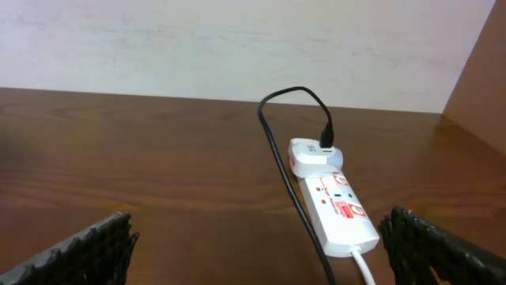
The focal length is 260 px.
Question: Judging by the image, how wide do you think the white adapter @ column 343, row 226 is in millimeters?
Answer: 63 mm

